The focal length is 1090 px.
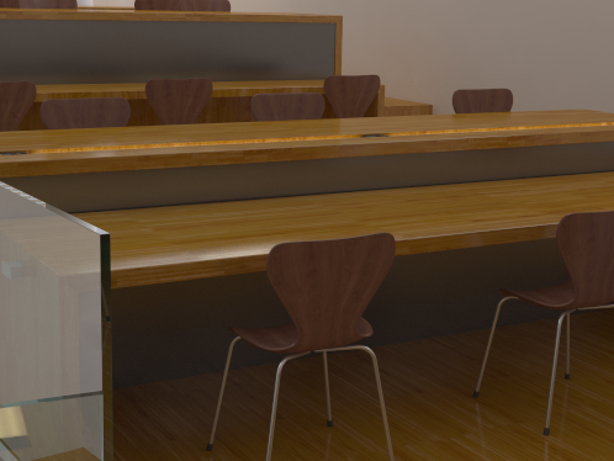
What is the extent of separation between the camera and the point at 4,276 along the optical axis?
10.2 feet

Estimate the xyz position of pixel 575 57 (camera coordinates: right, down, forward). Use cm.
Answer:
(156, -101, 630)

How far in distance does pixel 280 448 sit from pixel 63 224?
3.33 feet

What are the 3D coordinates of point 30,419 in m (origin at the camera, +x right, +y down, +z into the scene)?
(-0.62, 0.43, 2.49)

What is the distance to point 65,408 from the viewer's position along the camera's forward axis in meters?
2.52

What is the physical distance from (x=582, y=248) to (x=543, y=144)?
122 cm

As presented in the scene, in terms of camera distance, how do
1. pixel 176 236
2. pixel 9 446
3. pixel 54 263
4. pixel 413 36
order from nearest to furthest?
1. pixel 9 446
2. pixel 54 263
3. pixel 176 236
4. pixel 413 36

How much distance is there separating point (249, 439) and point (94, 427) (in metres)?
0.83

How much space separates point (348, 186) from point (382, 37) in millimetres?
4238

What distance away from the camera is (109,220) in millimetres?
3467

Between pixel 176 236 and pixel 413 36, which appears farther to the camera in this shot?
pixel 413 36

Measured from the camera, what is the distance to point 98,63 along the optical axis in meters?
6.41

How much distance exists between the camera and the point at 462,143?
4259 millimetres

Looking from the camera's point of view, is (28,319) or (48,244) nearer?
(48,244)

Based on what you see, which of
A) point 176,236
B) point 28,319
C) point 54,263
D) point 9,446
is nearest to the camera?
point 9,446

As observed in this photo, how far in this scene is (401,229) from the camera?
340 cm

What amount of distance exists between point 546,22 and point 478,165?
2487mm

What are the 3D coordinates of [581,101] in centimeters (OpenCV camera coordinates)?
(159, -75, 629)

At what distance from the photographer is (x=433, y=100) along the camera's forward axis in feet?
24.9

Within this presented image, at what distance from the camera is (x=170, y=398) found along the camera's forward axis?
3626 mm

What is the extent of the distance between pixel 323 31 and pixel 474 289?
124 inches

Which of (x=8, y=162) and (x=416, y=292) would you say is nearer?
(x=8, y=162)

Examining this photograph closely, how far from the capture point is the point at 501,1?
6844 millimetres
